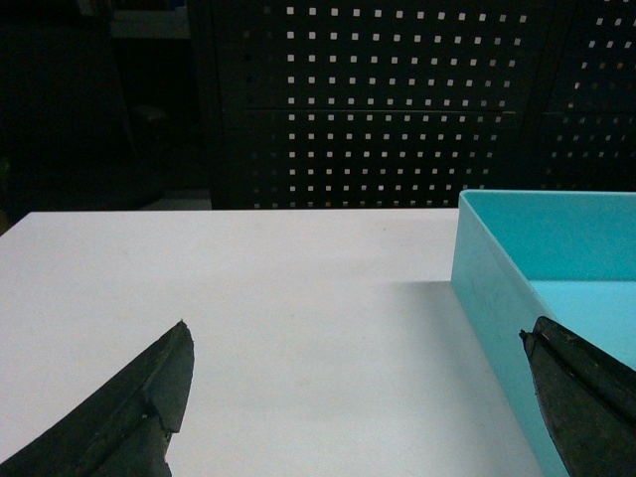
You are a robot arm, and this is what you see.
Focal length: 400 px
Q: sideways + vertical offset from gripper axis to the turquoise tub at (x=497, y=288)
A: 12.4 centimeters right and 11.4 centimeters down
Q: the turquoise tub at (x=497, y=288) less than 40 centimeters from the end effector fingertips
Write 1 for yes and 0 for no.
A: 1
